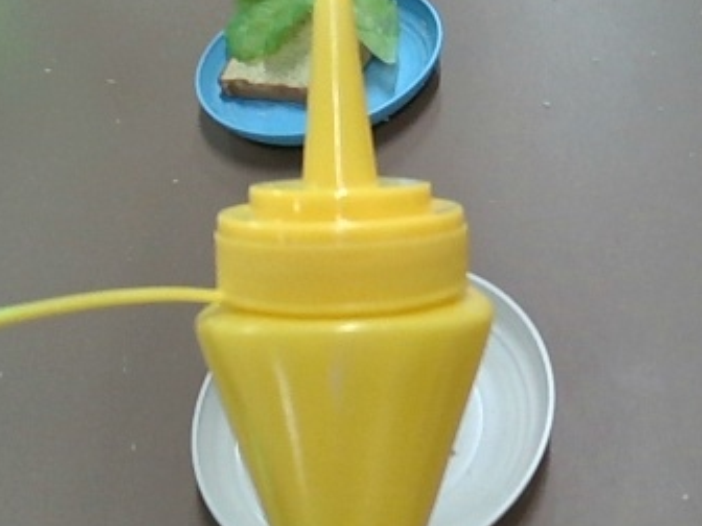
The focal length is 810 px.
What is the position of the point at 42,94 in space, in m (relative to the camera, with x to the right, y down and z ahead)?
(-0.267, -0.145, 0.751)

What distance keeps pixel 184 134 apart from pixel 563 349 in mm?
364

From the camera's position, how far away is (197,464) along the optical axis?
431mm

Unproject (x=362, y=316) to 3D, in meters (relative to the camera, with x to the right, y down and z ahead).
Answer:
(0.002, 0.007, 0.111)

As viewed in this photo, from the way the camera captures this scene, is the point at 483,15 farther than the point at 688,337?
Yes

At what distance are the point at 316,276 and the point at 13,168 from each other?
0.642m

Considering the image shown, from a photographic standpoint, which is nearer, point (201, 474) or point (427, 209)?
point (427, 209)

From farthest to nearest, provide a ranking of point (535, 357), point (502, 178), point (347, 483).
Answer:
1. point (502, 178)
2. point (535, 357)
3. point (347, 483)

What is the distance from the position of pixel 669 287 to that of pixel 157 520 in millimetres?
322

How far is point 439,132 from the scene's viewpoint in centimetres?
60.1

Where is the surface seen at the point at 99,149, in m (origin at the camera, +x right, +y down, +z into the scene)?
(-0.200, -0.089, 0.682)

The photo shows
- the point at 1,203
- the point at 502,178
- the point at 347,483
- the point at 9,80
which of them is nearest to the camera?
the point at 347,483

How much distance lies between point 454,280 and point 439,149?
18.98 inches

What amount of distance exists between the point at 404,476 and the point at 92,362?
454 mm

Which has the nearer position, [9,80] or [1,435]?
[1,435]

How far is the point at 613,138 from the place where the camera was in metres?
0.557

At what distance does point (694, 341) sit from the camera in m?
0.436

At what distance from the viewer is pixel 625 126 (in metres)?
0.562

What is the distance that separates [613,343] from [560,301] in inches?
1.68

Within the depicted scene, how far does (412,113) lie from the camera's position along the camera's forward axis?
62.2 cm

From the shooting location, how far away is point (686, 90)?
1.875 feet

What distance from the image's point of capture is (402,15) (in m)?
0.685

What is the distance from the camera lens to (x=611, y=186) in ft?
1.733
